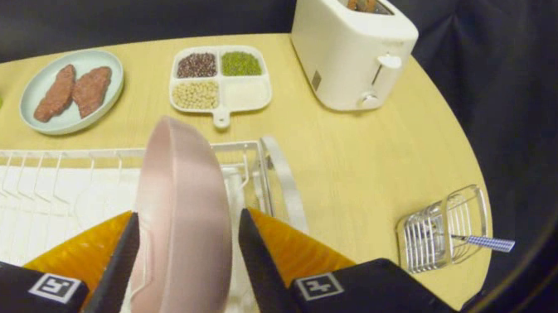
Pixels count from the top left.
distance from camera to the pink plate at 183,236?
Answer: 4.1 inches.
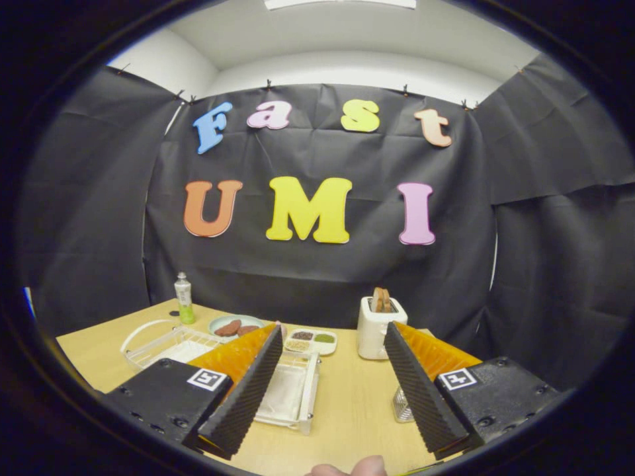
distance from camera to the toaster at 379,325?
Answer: 19.4 inches.
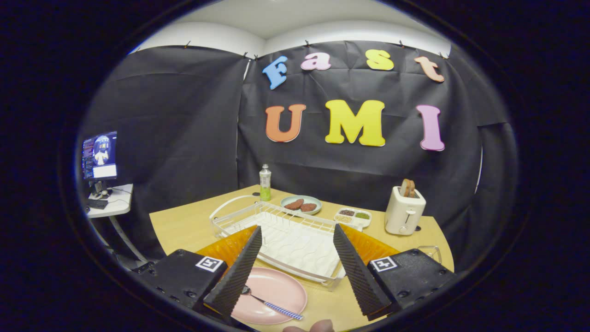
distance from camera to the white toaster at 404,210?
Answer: 15.9 inches.
